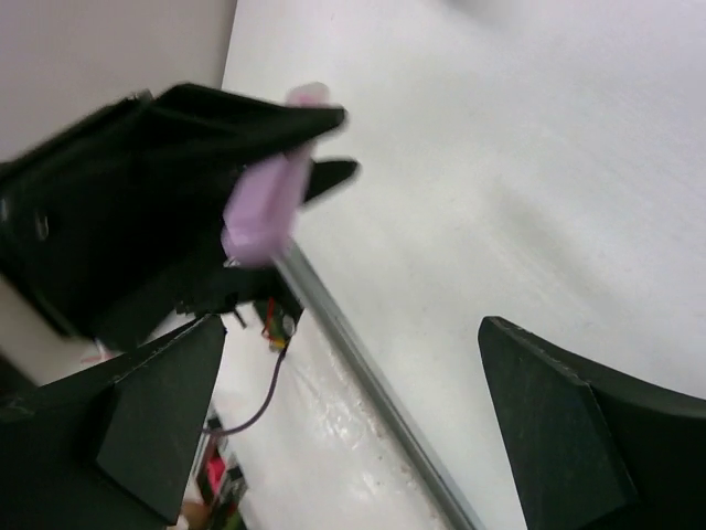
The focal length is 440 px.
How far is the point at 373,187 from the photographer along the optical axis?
1.507 ft

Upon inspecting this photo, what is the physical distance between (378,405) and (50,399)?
0.454 metres

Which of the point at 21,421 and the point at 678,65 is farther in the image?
the point at 678,65

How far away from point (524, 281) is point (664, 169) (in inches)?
4.64

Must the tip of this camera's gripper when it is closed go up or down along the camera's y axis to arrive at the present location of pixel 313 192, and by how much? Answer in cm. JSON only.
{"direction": "up", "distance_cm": 5.1}

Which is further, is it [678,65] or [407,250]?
[407,250]

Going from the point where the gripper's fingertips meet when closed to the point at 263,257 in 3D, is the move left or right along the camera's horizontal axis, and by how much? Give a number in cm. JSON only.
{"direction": "left", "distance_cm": 3.0}

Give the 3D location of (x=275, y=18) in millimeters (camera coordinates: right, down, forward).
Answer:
(-97, -322, 566)

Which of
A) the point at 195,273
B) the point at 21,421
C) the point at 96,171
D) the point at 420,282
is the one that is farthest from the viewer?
the point at 420,282

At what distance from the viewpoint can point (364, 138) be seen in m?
0.460

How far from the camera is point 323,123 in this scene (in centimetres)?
17.2

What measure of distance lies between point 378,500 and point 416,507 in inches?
2.67

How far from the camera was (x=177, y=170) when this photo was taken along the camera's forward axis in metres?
0.155

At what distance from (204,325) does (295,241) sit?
468mm

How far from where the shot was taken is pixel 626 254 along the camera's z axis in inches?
10.86

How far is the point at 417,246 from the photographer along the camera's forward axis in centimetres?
42.0

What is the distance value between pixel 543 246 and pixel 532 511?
0.246 metres

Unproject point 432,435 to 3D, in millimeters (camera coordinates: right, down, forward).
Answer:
(84, 173, 436)

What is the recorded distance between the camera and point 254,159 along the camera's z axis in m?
0.166

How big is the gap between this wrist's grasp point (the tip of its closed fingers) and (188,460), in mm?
63

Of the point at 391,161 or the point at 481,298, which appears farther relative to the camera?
the point at 391,161

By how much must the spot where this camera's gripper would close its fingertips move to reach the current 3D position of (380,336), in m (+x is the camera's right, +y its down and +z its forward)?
(0.034, 0.060, 0.334)

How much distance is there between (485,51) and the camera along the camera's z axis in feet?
1.100

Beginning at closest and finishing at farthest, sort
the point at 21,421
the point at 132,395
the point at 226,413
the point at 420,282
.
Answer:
the point at 21,421 < the point at 132,395 < the point at 420,282 < the point at 226,413

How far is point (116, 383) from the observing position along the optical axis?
86 mm

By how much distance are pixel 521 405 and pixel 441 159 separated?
11.93 inches

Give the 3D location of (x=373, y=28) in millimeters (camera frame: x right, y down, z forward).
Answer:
(24, -233, 428)
